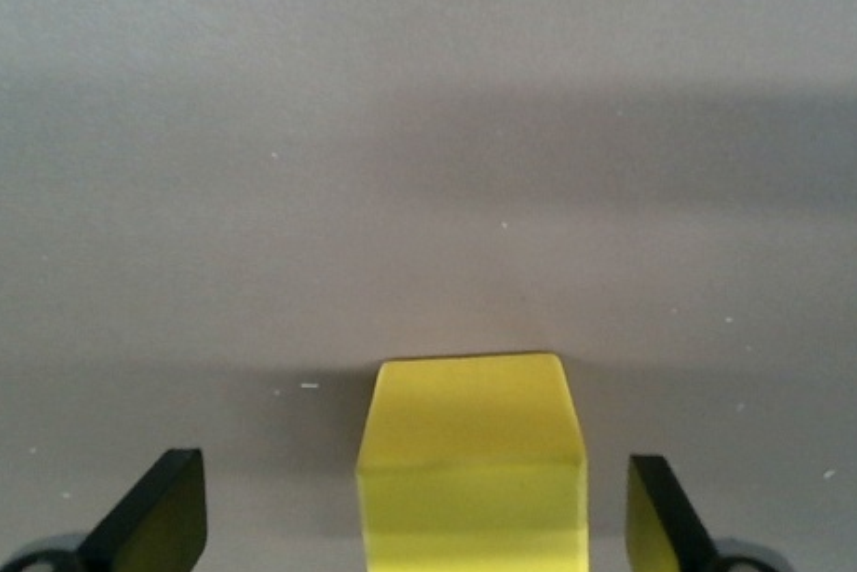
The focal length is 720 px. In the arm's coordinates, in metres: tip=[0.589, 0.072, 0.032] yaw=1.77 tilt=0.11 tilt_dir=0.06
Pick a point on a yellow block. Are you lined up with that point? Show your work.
Yellow block: at (472, 457)
Going straight down, the gripper lands at: (422, 472)
Offset right in the image ≈ 0.011 m
Offset up in the image ≈ 0.006 m
Image right, in the arm's axes = (cos(yaw), sin(yaw)) = (cos(1.77), sin(1.77)) = (-0.198, 0.980)
Image up, in the arm's axes = (-sin(yaw), cos(yaw)) = (-0.980, -0.198)
Move = offset right × image right + offset up × image up = 0.011 × (-0.198, 0.980) + 0.006 × (-0.980, -0.198) = (-0.008, 0.010) m
Target = tip + move = (0.589, 0.072) + (-0.008, 0.010) = (0.581, 0.082) m
Length of the move = √((-0.008)² + 0.010²) = 0.013 m
Lined up (within 0.02 m)? 0.013 < 0.02, so yes
